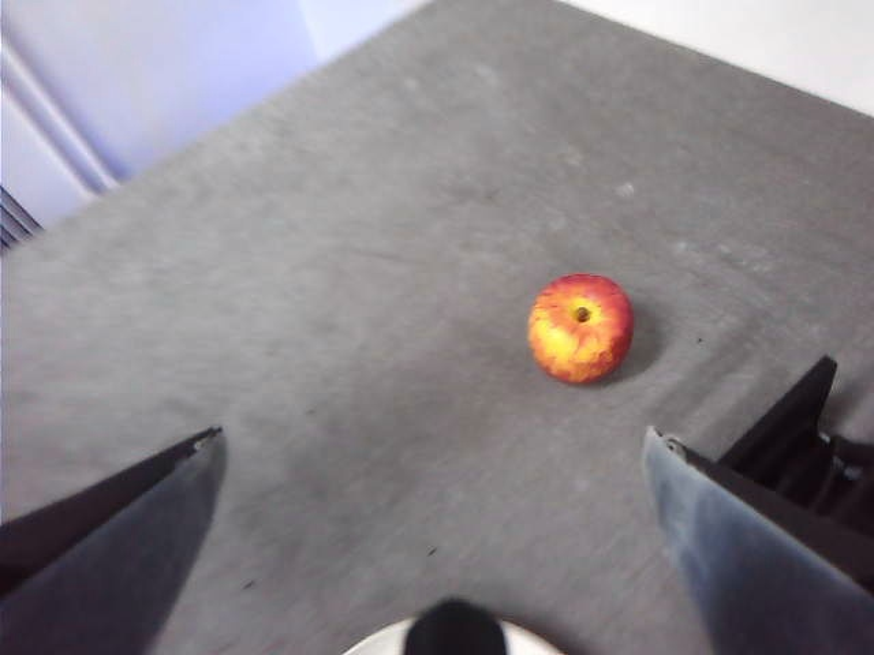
1. Which way should the end effector shift to line up with the apple, left or right? Reply in plain English.
The apple is positioned to the gripper's right.
2. Along the line the hand is pointing, how far ahead of the fingertips does the apple lie (centimetres)? Reply in plain English.
Along the gripper's pointing direction, the apple lies ahead of the fingertips by 25.4cm.
